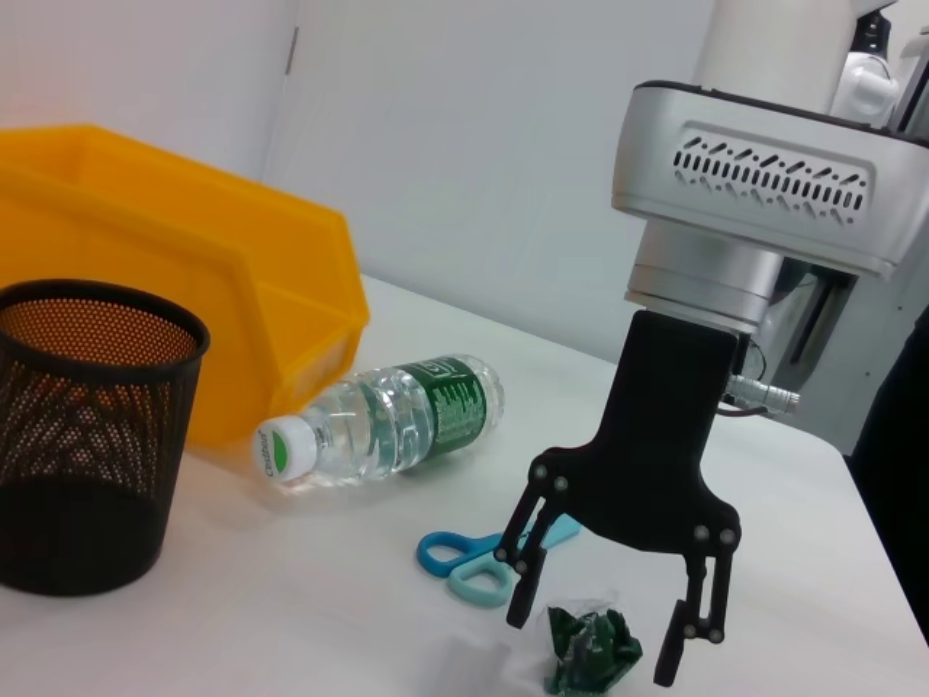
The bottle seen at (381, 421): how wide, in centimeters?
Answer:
5.9 centimeters
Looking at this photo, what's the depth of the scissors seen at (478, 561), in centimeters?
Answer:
44.7 centimeters
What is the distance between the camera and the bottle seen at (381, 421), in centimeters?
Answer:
47.6 centimeters
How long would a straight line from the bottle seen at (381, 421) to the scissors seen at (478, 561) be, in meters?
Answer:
0.090 meters
